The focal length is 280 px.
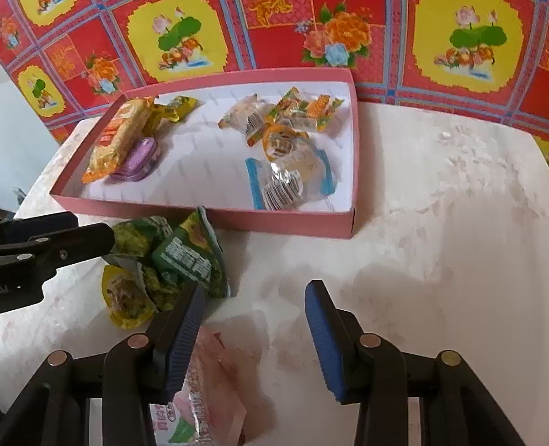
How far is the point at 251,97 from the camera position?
247 millimetres

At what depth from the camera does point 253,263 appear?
7.12 inches

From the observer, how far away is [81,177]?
25.4 centimetres

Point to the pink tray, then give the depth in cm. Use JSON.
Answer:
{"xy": [286, 222], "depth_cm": 17.1}

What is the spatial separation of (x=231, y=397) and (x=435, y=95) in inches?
12.00

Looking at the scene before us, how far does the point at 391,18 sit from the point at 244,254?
0.762 feet

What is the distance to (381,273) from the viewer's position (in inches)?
6.44

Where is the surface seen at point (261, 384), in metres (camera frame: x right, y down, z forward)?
(-0.006, 0.091, 0.139)

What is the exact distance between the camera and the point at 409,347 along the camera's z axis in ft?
0.45

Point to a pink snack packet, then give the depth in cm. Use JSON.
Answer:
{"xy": [205, 393], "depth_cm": 11.2}

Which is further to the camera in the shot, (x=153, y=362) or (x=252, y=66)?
(x=252, y=66)

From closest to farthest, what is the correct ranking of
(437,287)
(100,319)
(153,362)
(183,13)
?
(153,362) → (437,287) → (100,319) → (183,13)

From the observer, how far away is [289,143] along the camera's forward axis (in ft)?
0.69

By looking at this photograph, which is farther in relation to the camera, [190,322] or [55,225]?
[55,225]

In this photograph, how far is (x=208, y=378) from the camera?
4.64 inches

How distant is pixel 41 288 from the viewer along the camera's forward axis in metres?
0.08

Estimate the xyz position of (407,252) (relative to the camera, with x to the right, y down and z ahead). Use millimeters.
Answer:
(86, 20, 167)

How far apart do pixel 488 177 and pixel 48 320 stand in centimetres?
39.4

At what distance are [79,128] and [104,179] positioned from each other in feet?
0.59
